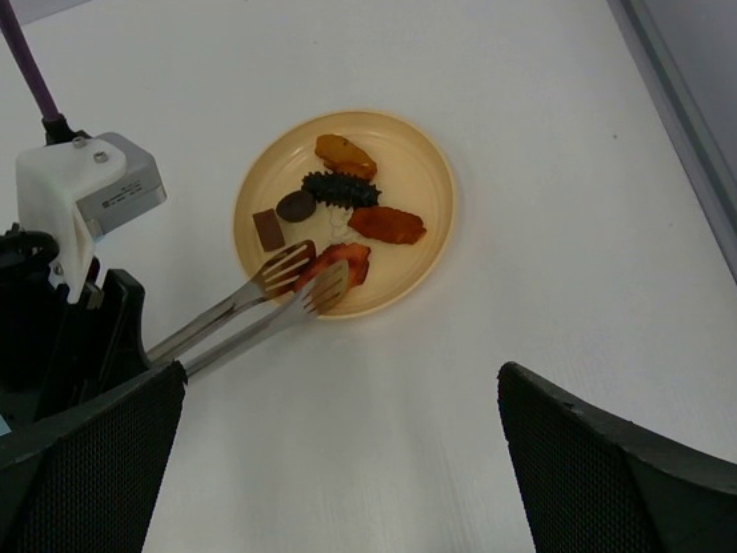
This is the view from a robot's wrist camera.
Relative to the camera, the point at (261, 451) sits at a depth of 42 cm.
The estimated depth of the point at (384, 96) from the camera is 52 cm.
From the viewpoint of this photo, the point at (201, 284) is 48 cm away.
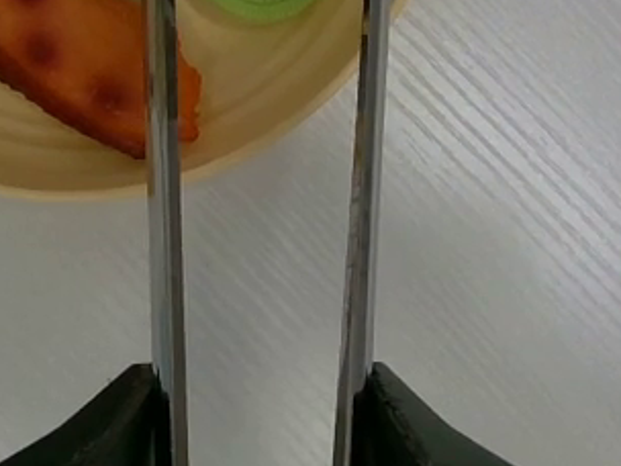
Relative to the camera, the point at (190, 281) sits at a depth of 24 cm.
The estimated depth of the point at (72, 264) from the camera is 23 cm.
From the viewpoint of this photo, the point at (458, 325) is 24 cm away.
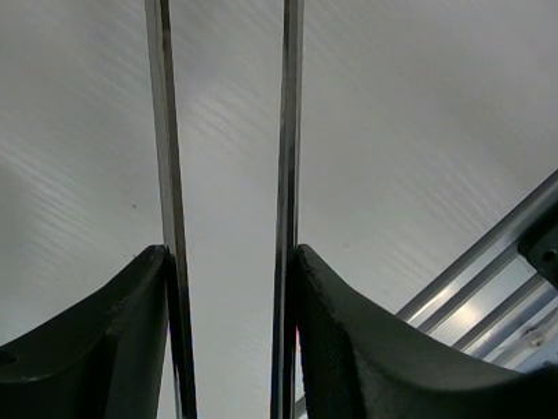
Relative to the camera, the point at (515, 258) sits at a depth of 32 cm.
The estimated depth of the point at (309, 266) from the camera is 13 cm.
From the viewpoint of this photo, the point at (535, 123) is 28 cm away.
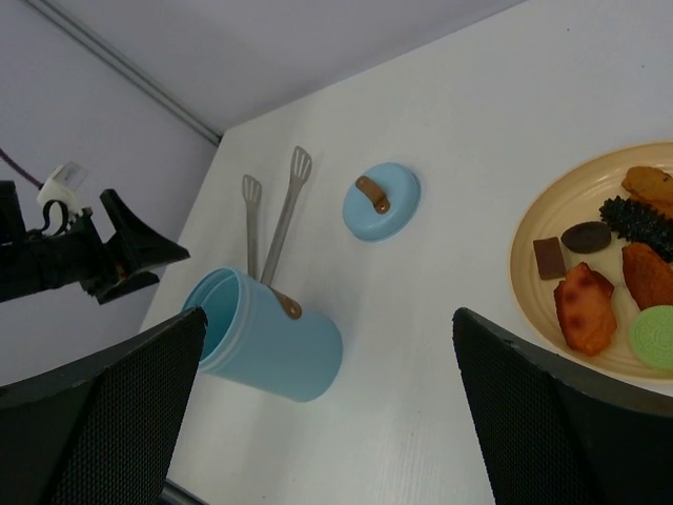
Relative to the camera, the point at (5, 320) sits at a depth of 72 cm.
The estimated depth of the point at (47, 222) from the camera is 47 cm.
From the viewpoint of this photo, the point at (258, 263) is 66 cm away.
